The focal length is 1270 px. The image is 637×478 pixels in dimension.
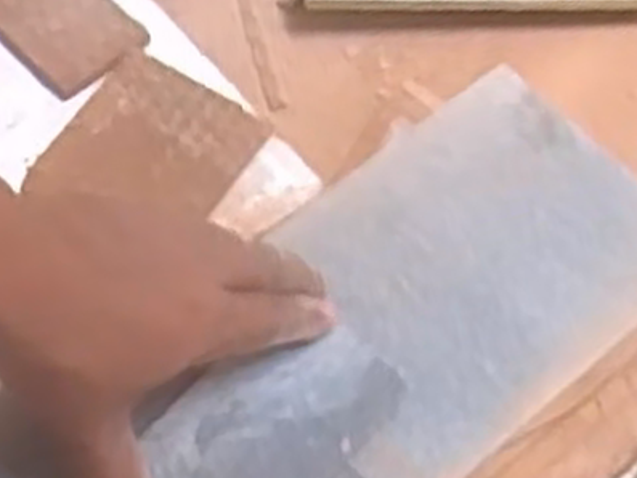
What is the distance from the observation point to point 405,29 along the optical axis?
0.658 meters

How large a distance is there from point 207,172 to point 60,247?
177mm

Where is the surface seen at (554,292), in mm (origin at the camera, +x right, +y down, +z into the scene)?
(98, 22, 576)

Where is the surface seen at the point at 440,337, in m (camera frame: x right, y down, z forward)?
(0.049, 0.041, 0.559)

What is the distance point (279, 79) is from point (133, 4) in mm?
83

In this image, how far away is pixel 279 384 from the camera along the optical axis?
51.9cm

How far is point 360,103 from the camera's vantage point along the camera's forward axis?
627 millimetres

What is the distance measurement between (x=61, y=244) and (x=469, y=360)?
0.210 m

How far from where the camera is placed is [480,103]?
620 millimetres

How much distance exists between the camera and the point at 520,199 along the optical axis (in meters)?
0.596

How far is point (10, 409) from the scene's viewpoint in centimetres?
50.0

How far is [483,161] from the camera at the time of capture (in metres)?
0.603

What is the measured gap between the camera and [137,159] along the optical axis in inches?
22.56

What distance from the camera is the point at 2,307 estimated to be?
39.4 cm

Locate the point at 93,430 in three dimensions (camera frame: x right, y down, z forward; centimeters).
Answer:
(-7.9, 6.8, 44.5)
